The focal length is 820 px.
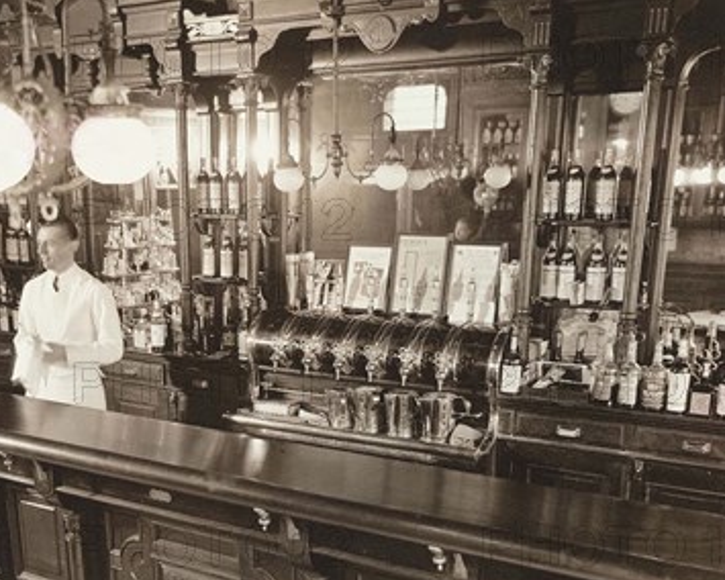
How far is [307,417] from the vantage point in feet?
16.6

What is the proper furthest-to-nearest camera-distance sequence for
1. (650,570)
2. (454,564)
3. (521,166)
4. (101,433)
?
(521,166) → (101,433) → (454,564) → (650,570)

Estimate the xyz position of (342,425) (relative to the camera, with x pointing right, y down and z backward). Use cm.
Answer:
(-13, 83, -494)

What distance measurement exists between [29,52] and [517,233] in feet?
12.0

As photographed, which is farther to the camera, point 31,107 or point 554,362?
point 554,362

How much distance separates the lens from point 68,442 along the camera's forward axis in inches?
131

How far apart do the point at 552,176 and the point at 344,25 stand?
1.53 metres

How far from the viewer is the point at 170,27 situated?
5.67m

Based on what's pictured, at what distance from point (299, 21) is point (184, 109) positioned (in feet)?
3.66

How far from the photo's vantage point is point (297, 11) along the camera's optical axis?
522 cm

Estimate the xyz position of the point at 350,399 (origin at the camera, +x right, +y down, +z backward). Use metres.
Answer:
(-0.08, 0.67, -4.96)

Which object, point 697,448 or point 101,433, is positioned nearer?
point 101,433

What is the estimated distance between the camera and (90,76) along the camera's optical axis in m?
6.33

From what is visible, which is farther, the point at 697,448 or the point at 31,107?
the point at 697,448

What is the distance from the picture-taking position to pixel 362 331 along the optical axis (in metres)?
5.10

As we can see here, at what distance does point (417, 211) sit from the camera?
5743 millimetres

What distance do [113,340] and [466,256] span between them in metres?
2.30

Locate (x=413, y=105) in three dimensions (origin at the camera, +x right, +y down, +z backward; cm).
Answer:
(34, -126, -583)

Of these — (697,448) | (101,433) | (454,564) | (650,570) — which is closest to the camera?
(650,570)

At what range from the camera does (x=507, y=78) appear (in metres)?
5.49

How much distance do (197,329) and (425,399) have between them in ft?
6.73

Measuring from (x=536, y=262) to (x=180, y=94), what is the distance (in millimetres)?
2733

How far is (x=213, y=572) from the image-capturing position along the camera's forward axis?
3.36 meters
